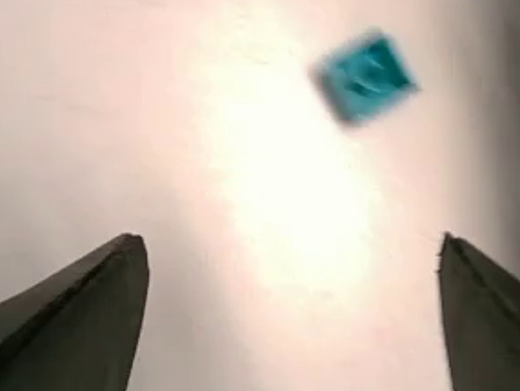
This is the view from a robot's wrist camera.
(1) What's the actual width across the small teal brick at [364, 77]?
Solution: 1.5 in
